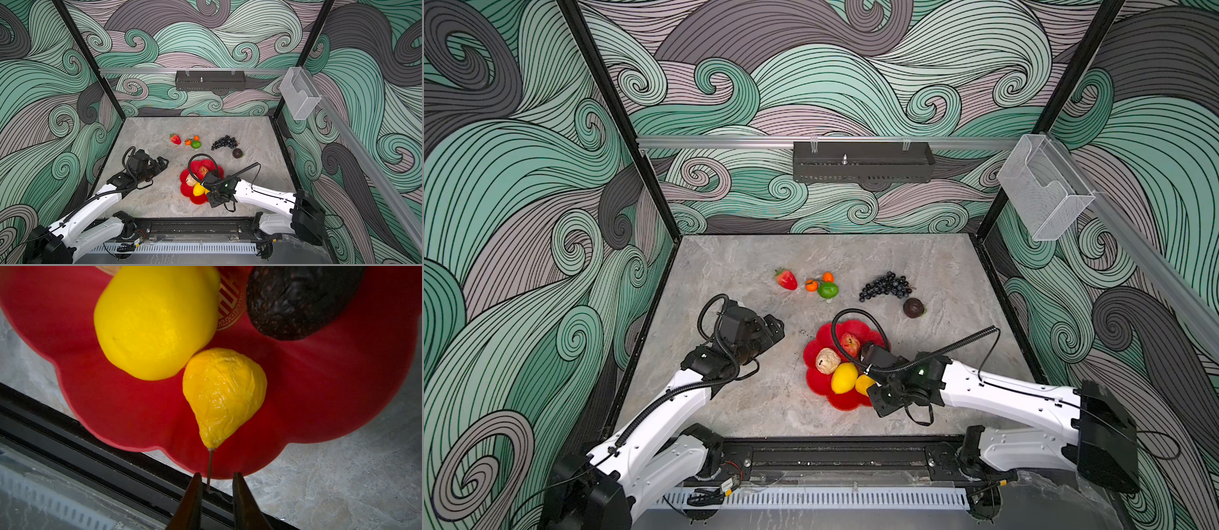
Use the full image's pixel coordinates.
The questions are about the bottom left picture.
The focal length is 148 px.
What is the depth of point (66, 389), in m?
0.100
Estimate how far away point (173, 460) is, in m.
0.105
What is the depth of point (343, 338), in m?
0.100
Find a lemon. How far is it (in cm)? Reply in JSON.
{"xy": [155, 322], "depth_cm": 7.4}
